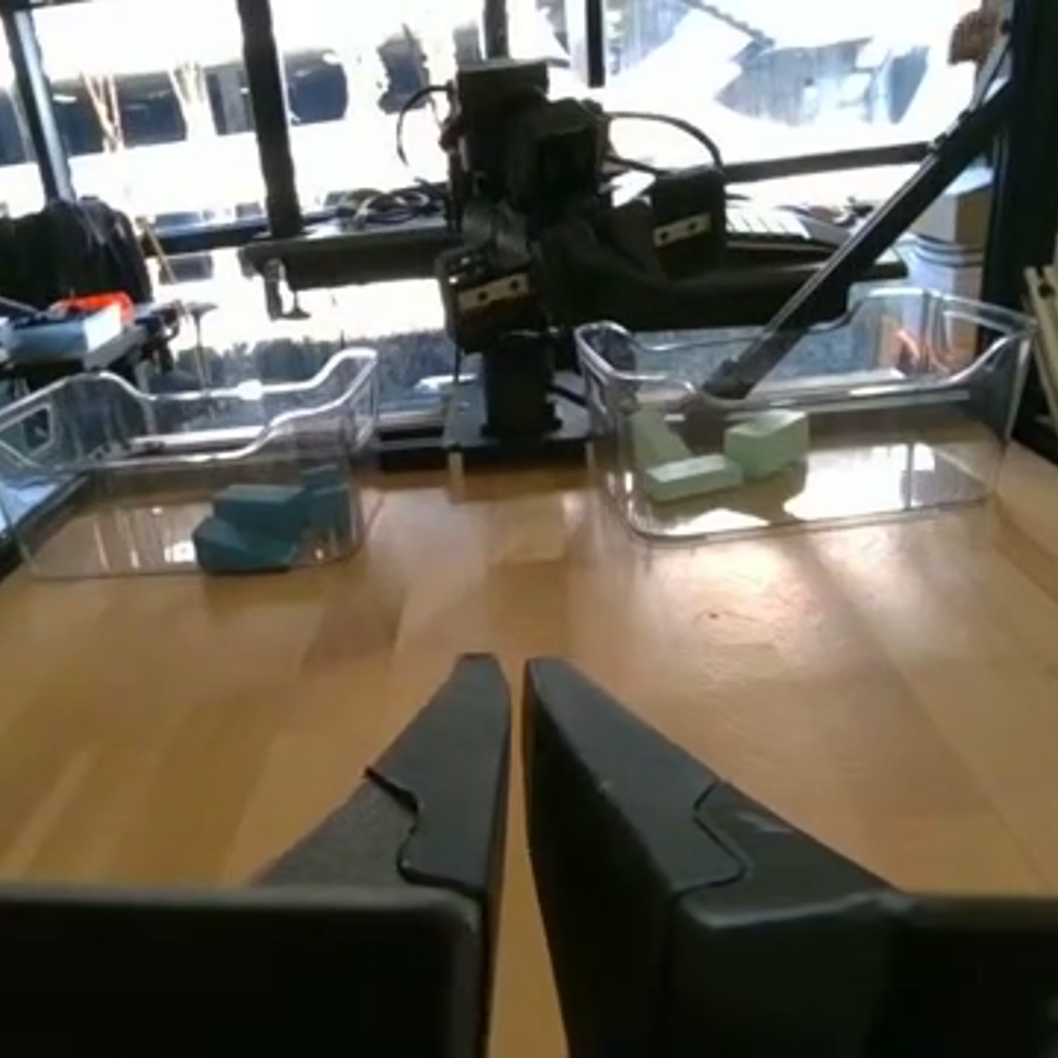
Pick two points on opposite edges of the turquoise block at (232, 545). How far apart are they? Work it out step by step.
Physical size ≈ 6.5 cm
Edges: (195, 545), (295, 545)
Apparent size = 295 - 195 = 100 px
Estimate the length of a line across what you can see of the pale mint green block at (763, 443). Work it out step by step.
Physical size ≈ 5.4 cm
Edges: (732, 460), (805, 423)
Apparent size = √((805 - 732)² + (460 - 423)²) = 82 px
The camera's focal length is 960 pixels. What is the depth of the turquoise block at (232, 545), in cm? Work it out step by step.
Distance from the camera = focal length · physical size / apparent size = 960 · 6.5 / 100 = 62.4 cm
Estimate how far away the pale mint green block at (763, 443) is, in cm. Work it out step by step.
Distance from the camera = focal length · physical size / apparent size = 960 · 5.4 / 82 = 63.2 cm
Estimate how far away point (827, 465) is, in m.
0.652
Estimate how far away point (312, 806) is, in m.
0.378
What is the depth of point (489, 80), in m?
0.576
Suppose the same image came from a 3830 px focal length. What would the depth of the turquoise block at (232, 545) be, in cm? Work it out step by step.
Distance from the camera = focal length · physical size / apparent size = 3830 · 6.5 / 100 = 248.9 cm
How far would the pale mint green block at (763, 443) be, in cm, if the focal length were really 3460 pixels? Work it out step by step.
Distance from the camera = focal length · physical size / apparent size = 3460 · 5.4 / 82 = 227.9 cm
